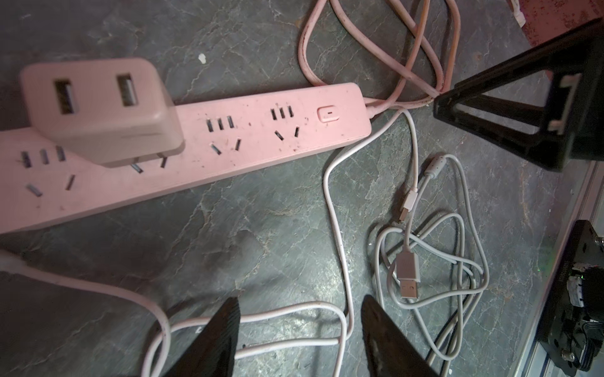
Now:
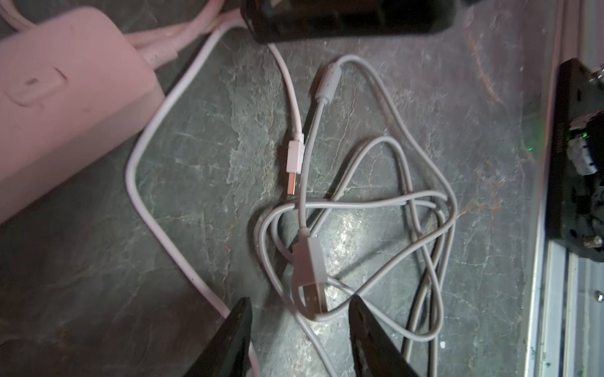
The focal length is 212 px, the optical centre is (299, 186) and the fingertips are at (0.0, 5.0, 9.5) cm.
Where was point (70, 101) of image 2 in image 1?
[338, 127]
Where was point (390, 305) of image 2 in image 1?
[427, 324]
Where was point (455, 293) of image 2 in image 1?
[467, 341]
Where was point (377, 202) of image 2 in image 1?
[442, 253]
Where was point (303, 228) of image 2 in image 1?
[407, 246]
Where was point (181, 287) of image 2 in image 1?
[327, 246]
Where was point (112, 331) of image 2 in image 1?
[289, 253]
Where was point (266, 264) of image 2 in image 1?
[376, 258]
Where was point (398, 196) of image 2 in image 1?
[454, 255]
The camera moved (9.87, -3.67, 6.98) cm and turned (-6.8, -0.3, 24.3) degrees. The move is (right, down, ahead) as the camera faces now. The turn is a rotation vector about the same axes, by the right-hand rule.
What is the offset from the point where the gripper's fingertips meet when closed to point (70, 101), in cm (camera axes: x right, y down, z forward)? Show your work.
Match in image 1: (338, 127)
Lens distortion: small
Corrected for the turn = (338, 127) rotated by (6.8, 0.3, -24.3) degrees = (306, 88)
Parallax in x = 306 − 70 = 236 px
Pixels from centre = 306 − 299 = 7 px
Depth = (focal length × move right − pixels from centre × move ahead) ÷ parallax = (212 × 9.87 − 7 × 6.98) ÷ 236 = (2092.44 − 48.86) ÷ 236 = 2043.58 ÷ 236 = 8.7 cm
Right of the camera ≈ -9.5 cm
Down from the camera ≈ -3.3 cm
Offset = (right, down, depth) − fingertips = (-9.5, -3.3, 8.7) − (0.0, 5.0, 9.5) = (-9.5, -8.3, -0.8) cm
Would closing now pinch that exact spot? no
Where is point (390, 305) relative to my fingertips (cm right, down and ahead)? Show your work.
Match in image 1: (427, 324)
Lens distortion: small
Corrected for the turn = (427, 324) rotated by (6.8, 0.3, -24.3) degrees = (460, 232)
Parallax in y = 232 − 305 = -73 px
Pixels from centre = 232 − 186 = 46 px
Depth = (focal length × move down − pixels from centre × move ahead) ÷ parallax = (212 × (-3.67) − 46 × 6.98) ÷ (-73) = (-778.04 − 321.08) ÷ (-73) = -1099.12 ÷ (-73) = 15.1 cm
Right of the camera ≈ 6.5 cm
Down from the camera ≈ 7.9 cm
Offset = (right, down, depth) − fingertips = (6.5, 7.9, 15.1) − (0.0, 5.0, 9.5) = (6.5, 2.9, 5.6) cm
Would closing now pinch that exact spot? no
